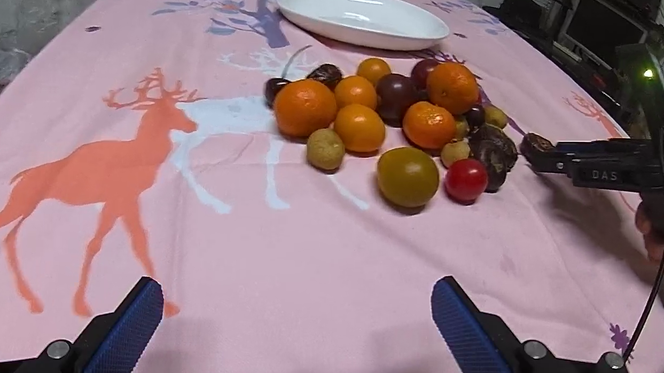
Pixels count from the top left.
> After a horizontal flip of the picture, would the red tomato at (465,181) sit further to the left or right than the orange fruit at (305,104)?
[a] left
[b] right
a
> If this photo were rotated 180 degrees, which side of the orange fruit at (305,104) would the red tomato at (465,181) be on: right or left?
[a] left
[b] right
a
